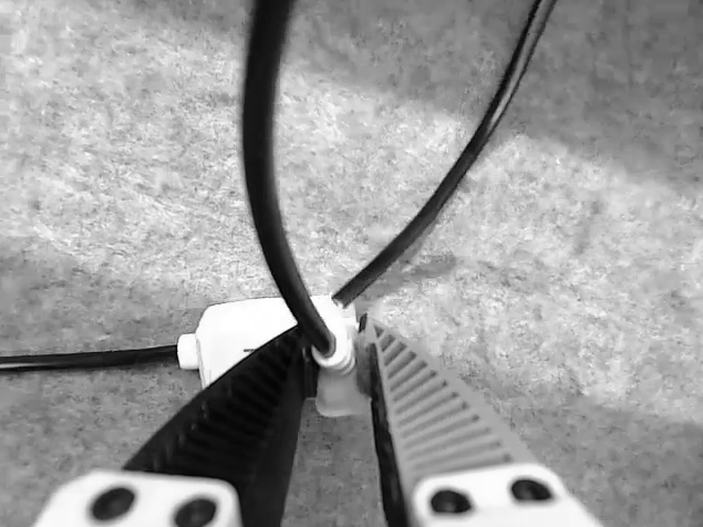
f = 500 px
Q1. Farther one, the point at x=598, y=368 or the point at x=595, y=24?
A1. The point at x=598, y=368.

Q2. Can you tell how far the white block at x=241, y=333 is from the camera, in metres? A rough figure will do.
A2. 0.14 metres.

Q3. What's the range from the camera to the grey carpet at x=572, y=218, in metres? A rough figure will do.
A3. 0.17 metres.

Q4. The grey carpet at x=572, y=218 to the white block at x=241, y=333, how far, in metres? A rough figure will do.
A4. 0.12 metres.

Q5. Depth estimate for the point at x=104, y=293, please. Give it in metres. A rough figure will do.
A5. 0.16 metres.

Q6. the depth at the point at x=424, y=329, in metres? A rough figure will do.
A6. 0.18 metres.

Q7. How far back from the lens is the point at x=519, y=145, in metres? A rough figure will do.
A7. 0.17 metres.

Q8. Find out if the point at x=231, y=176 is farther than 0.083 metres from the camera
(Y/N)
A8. Y.

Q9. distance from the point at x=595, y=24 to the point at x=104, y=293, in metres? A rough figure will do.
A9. 0.18 metres.

